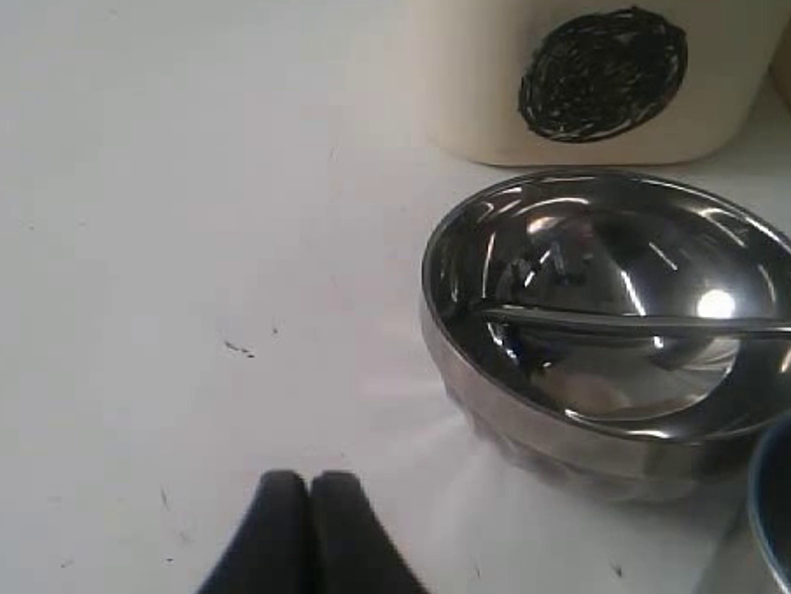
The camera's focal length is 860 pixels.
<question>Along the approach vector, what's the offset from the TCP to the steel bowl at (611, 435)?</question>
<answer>Around 8.8cm</answer>
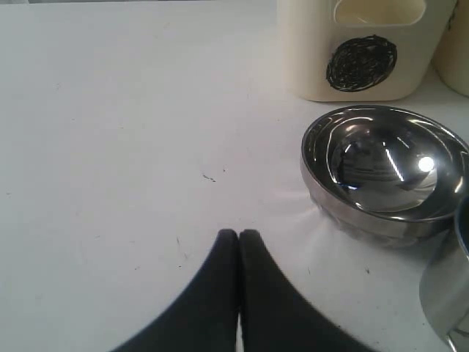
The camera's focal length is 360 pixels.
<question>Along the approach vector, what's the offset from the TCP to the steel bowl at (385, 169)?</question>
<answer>Around 14.3cm</answer>
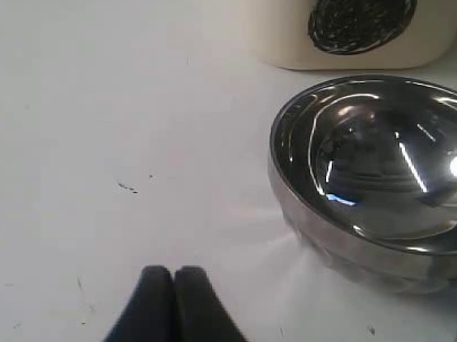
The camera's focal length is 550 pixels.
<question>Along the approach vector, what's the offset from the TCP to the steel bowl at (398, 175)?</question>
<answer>Around 14.3cm</answer>
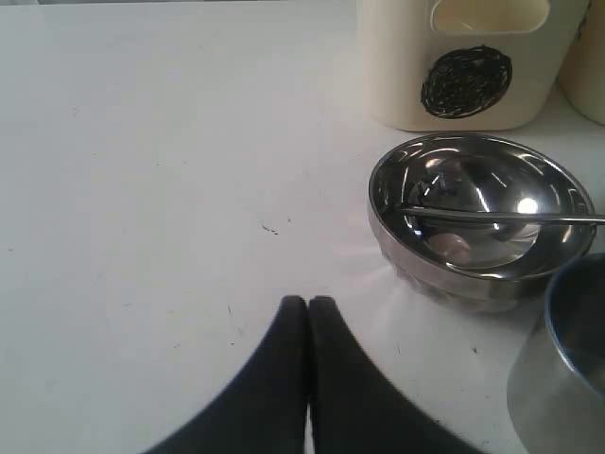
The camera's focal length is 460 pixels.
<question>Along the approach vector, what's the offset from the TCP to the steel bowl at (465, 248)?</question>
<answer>Around 14.0cm</answer>
